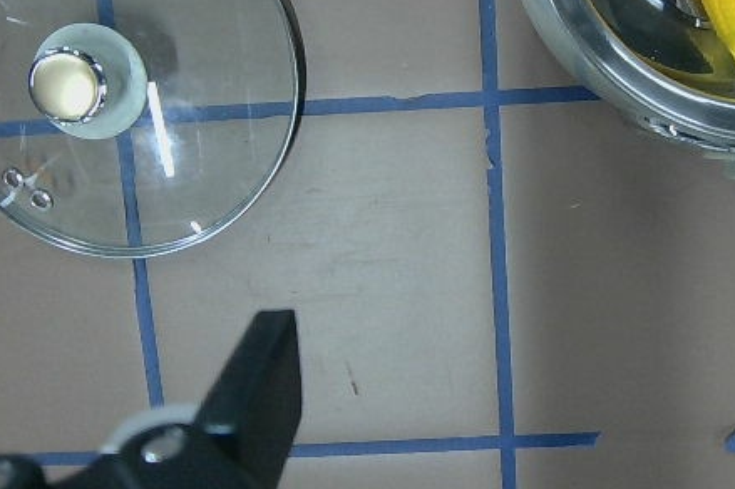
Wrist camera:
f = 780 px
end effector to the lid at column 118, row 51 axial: 30 centimetres
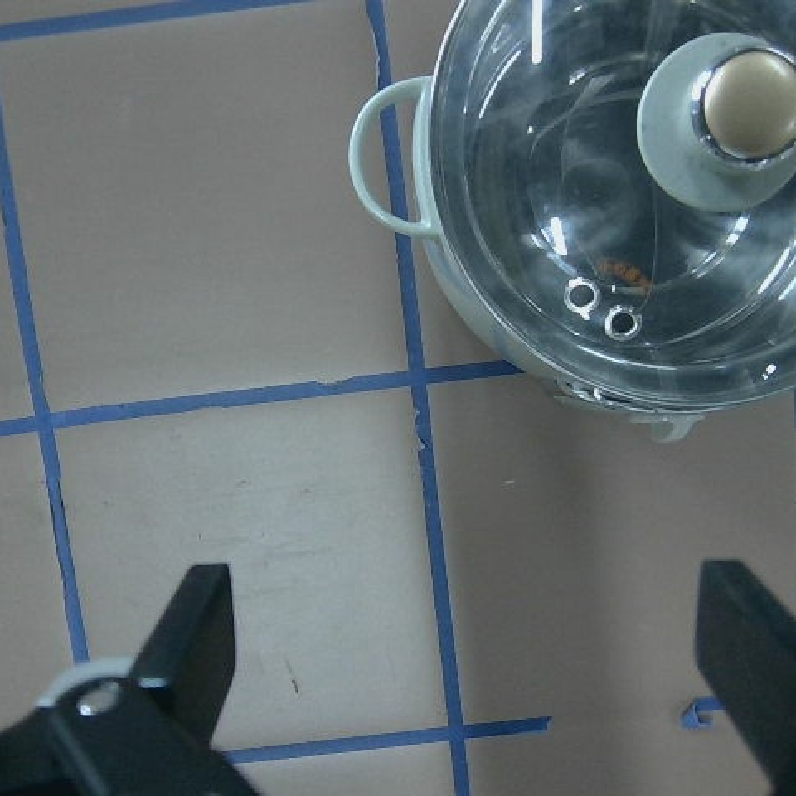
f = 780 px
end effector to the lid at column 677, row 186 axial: 17 centimetres
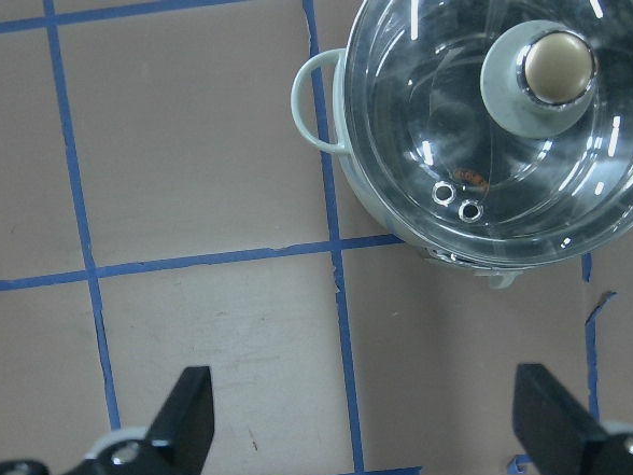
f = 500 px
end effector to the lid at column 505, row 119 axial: 17 centimetres
